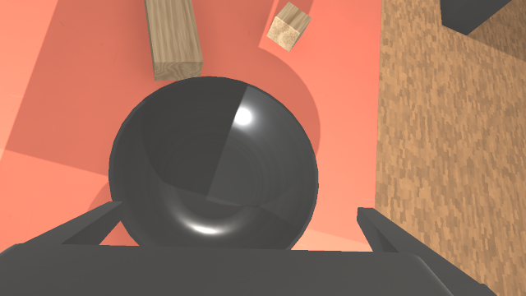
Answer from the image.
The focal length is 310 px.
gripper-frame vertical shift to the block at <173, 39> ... Up 4 in.
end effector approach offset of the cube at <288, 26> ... 10 in.
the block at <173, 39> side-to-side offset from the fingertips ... Left 3 in.
